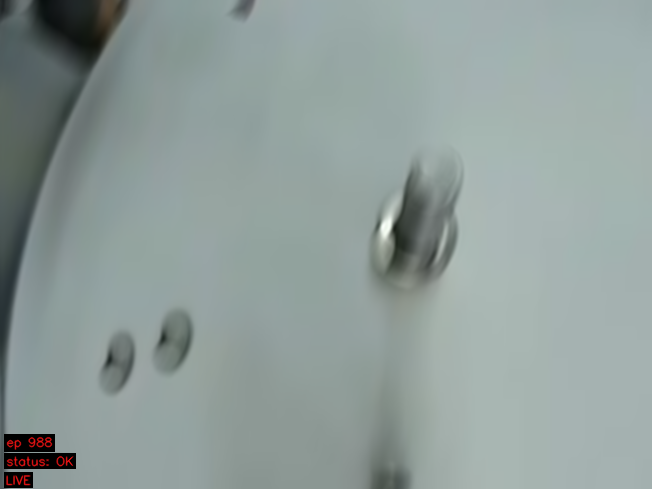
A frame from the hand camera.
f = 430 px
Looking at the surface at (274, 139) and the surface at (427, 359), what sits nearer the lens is the surface at (427, 359).
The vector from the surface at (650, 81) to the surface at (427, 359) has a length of 29.0 cm.
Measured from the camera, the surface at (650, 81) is 25.1 cm away.
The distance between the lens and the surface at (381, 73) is 24.7 cm.
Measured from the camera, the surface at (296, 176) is 22.0 cm away.
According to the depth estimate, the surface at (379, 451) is 16.5 cm from the camera.
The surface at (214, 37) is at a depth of 27.6 cm.
